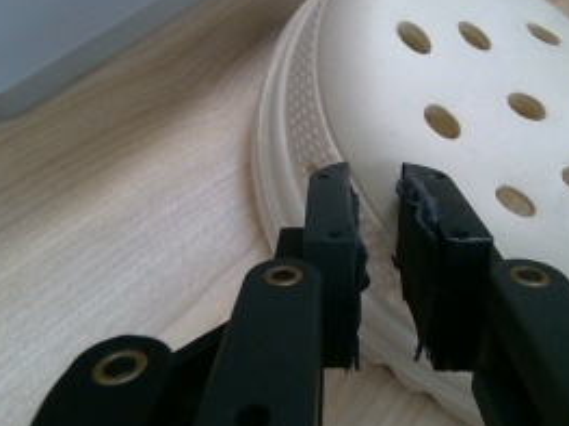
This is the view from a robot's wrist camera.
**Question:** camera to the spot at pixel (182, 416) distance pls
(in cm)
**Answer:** 6.4 centimetres

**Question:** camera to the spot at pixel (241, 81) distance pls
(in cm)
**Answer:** 17.0 centimetres

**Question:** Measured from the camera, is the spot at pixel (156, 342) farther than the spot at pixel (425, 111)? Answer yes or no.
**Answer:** No

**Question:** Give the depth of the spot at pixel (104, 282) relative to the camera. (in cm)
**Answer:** 14.0 centimetres

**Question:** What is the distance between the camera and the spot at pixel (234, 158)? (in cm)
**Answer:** 16.0 centimetres

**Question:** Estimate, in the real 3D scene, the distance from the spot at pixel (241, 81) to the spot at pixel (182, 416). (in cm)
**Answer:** 13.0 centimetres

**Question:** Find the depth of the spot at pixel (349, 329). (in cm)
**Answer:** 8.2 centimetres

